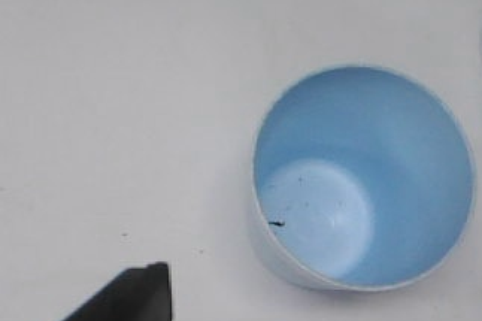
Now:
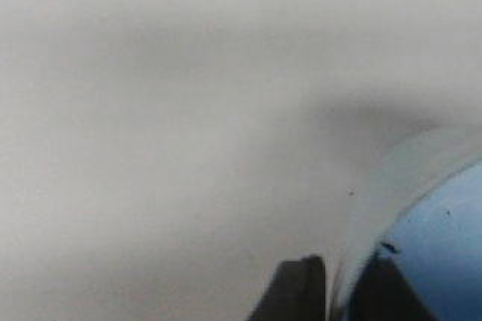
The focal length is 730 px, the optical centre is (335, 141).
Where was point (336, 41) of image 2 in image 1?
[310, 76]
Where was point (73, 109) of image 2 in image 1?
[146, 106]
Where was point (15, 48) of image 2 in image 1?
[115, 70]
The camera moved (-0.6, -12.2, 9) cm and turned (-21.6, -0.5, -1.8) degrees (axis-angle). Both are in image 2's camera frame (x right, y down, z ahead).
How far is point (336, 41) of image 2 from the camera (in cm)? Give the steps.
Same point in image 1: (310, 76)
Lens distortion: small
Corrected for the turn = (310, 76) rotated by (21.6, 0.5, 1.8) degrees = (321, -227)
Shift in y = -227 - 41 = -268 px
Pixels from centre = -227 - 141 = -368 px
Depth = (focal length · move down - pixels from centre · move ahead) / shift = (730 · (-12.2) - (-368) · 9) / (-268) = (-8906 - (-3312)) / (-268) = -5594 / (-268) = 20.9 cm
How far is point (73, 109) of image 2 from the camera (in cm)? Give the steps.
Same point in image 1: (146, 106)
Lens distortion: small
Corrected for the turn = (146, 106) rotated by (21.6, 0.5, 1.8) degrees = (141, -196)
Shift in y = -196 - 109 = -305 px
Pixels from centre = -196 - 141 = -337 px
Depth = (focal length · move down - pixels from centre · move ahead) / shift = (730 · (-12.2) - (-337) · 9) / (-305) = (-8906 - (-3033)) / (-305) = -5873 / (-305) = 19.3 cm
